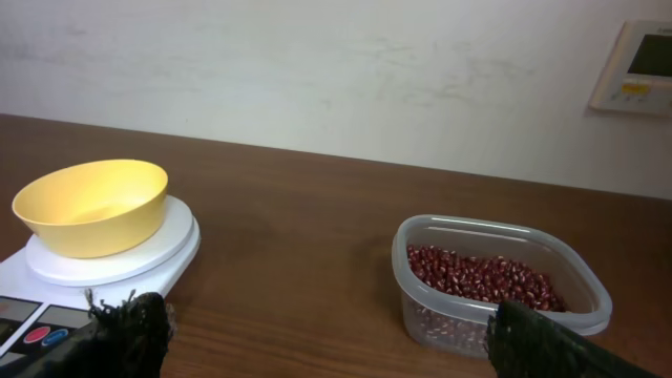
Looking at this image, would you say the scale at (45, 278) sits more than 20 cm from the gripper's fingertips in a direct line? yes
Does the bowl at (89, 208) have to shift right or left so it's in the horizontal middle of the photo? right
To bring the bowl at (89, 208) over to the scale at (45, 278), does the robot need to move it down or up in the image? down
